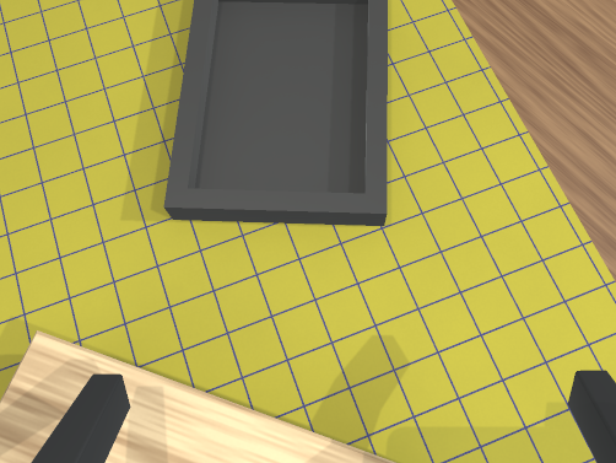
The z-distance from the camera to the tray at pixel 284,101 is 8.0 inches.
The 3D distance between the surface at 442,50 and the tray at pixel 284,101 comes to 2.5 inches.
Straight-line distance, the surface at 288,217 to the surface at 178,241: 1.5 inches.
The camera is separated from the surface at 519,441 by 6.3 inches.
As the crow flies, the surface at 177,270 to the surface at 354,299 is 2.4 inches.
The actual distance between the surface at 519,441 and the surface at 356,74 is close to 5.4 inches.
